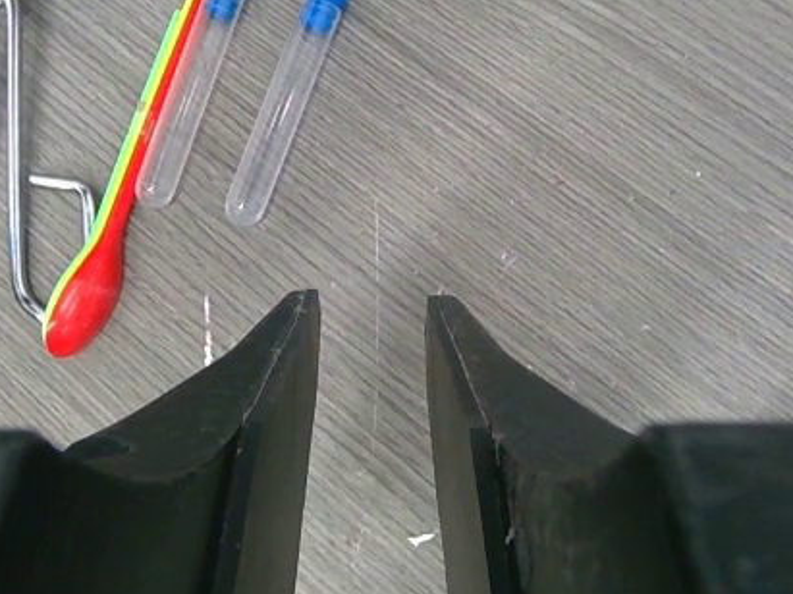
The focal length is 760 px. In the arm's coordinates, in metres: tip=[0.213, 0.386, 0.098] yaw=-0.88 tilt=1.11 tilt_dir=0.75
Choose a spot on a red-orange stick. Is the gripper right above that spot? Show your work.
Red-orange stick: at (122, 213)
Going straight down, the gripper lands at: (409, 342)
Error right in the image: about -0.092 m
Error up in the image: about 0.041 m
Image right, in the arm's axes = (cos(yaw), sin(yaw)) = (cos(-0.88), sin(-0.88)) = (0.637, -0.771)
Image up, in the arm's axes = (-sin(yaw), cos(yaw)) = (0.771, 0.637)
Move = error right * image right + error up * image up = -0.092 * (0.637, -0.771) + 0.041 * (0.771, 0.637) = (-0.027, 0.097) m
Target = tip + move = (0.213, 0.386) + (-0.027, 0.097) = (0.186, 0.483) m
Distance to move = sqrt((-0.027)^2 + 0.097^2) = 0.101 m
Lined up (within 0.02 m)? 0.101 >= 0.02, so no
